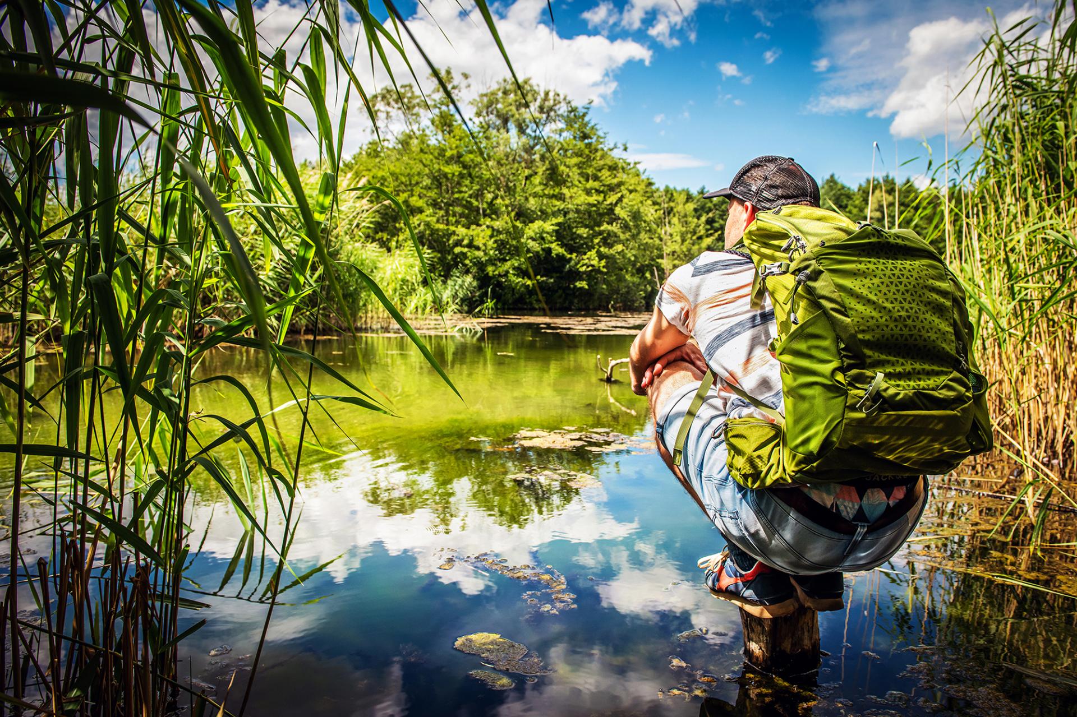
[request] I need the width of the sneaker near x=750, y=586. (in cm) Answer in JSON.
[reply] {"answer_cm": 11.1}
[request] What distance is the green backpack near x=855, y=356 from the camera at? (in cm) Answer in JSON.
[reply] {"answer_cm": 137.3}
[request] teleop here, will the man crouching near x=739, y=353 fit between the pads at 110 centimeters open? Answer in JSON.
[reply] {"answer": true}
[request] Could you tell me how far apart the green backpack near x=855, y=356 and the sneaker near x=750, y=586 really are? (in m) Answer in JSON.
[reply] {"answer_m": 0.674}
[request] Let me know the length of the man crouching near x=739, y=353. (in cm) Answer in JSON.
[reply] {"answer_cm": 91.7}
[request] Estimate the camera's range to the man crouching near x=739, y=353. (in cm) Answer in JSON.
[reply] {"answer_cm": 168.0}
